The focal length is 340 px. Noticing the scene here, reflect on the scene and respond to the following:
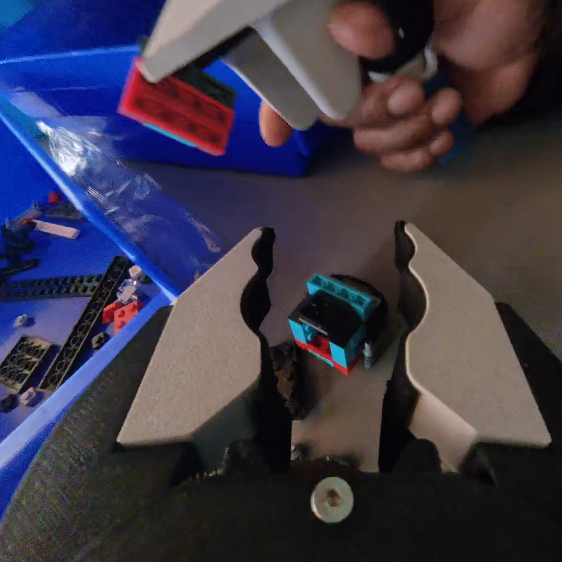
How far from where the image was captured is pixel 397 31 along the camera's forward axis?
11.2 cm

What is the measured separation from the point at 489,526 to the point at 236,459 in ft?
0.130

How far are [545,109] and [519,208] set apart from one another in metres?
0.097

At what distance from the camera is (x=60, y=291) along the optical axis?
10.92 inches

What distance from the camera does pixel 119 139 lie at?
0.313 m

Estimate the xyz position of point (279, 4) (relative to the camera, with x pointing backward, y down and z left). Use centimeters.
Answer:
(-10.3, -8.5, 0.0)

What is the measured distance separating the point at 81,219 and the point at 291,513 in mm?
322

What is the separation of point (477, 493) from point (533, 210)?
0.584ft

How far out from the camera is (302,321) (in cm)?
15.2

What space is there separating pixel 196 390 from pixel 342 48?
126 mm

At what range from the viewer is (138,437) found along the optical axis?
0.068m

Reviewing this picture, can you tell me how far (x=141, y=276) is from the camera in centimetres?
25.3

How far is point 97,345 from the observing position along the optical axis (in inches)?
9.35

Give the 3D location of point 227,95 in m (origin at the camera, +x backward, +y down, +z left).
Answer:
(-0.126, -0.067, 0.018)

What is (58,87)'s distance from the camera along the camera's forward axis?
0.273 metres

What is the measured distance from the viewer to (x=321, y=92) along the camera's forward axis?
12.5 centimetres

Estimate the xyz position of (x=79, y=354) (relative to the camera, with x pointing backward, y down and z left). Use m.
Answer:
(-0.239, 0.045, 0.122)
